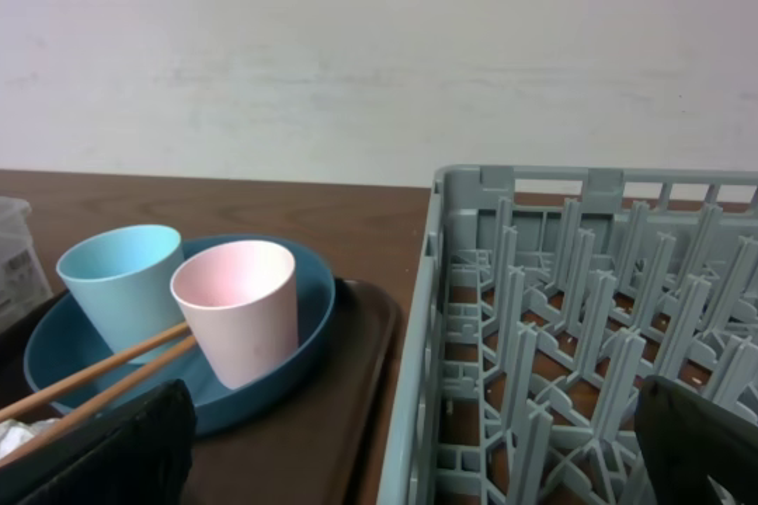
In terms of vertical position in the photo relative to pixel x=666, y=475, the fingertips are further up.
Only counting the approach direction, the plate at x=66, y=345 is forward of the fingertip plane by 18cm.
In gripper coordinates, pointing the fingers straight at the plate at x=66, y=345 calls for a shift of 23cm to the left and 12cm down.
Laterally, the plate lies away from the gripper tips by 23cm to the left.
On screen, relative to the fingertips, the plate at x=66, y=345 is higher.
